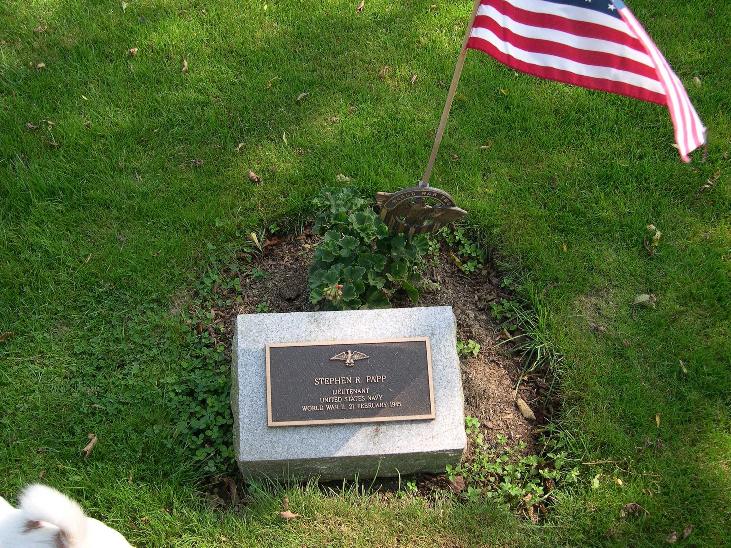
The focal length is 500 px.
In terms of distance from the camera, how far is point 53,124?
3922 mm

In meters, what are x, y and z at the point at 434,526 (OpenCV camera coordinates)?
(0.36, 1.34, 2.68)

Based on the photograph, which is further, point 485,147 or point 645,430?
point 485,147

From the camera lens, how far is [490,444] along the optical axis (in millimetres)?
2986

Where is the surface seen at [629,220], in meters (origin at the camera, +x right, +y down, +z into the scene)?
(1.94, -0.39, 3.71)

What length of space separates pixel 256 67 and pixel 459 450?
3.45m

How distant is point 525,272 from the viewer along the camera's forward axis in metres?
3.53

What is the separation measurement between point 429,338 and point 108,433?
192 cm

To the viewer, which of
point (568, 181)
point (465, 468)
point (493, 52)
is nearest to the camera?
point (493, 52)

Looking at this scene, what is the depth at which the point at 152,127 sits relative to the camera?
3.97 meters

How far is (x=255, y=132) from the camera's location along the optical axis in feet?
13.1

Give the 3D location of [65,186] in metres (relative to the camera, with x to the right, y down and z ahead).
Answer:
(-2.18, -0.64, 3.67)

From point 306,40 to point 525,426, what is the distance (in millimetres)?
3582

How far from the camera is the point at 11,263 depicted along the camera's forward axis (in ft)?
11.2

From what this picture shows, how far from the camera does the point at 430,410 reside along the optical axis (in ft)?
8.57

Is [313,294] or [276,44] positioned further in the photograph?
[276,44]

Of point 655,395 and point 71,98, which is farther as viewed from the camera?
point 71,98

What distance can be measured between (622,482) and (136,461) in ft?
9.00

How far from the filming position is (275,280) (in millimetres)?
3496

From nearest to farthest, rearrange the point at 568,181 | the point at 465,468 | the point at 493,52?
the point at 493,52 → the point at 465,468 → the point at 568,181

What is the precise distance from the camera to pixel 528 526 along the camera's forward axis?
2.71 m

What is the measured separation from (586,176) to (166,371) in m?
3.32

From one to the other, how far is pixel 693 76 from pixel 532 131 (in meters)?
1.57
